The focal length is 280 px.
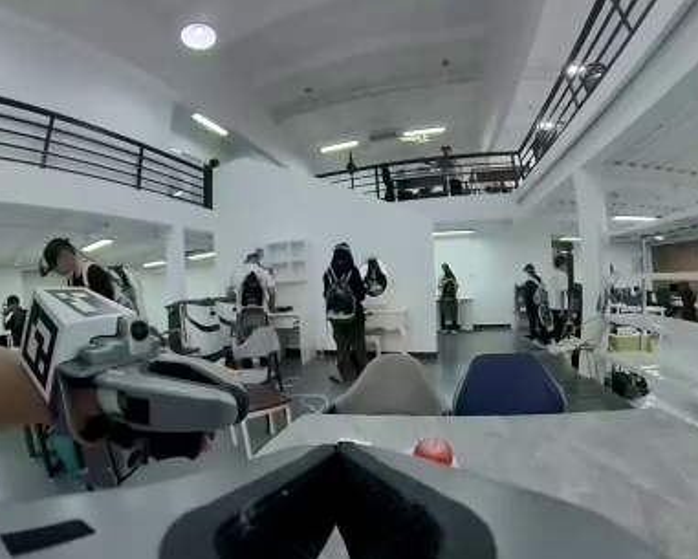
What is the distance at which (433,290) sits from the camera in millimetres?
3947

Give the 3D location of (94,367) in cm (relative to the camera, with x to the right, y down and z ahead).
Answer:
(-18.2, 5.9, 14.8)

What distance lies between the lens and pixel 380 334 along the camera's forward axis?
3.778 m

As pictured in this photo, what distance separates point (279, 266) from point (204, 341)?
5.355ft

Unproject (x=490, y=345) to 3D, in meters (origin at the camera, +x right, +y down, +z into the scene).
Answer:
(2.445, 1.099, 4.411)

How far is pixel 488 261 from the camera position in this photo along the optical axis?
5.564 meters

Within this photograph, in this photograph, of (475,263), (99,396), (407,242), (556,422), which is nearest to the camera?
(99,396)

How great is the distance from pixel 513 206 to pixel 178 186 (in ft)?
21.038

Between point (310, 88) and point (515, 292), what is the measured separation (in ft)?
20.664

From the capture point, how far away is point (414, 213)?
13.387 ft

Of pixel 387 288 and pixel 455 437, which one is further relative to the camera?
pixel 387 288

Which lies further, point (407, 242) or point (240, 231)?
point (240, 231)

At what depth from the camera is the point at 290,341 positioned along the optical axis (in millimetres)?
4148

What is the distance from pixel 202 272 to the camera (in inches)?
239.04

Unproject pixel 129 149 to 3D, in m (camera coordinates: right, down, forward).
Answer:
(-3.384, -2.123, 3.463)

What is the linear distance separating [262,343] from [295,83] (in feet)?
19.226

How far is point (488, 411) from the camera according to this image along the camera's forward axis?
2.942 ft

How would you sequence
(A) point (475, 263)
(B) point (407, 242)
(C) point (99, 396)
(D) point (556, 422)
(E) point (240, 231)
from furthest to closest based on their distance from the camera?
(A) point (475, 263)
(E) point (240, 231)
(B) point (407, 242)
(D) point (556, 422)
(C) point (99, 396)

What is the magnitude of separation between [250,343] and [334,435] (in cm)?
182.1

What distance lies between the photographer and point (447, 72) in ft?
16.616

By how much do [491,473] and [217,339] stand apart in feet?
13.407

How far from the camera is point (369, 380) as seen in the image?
1.180 meters

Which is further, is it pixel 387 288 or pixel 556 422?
pixel 387 288
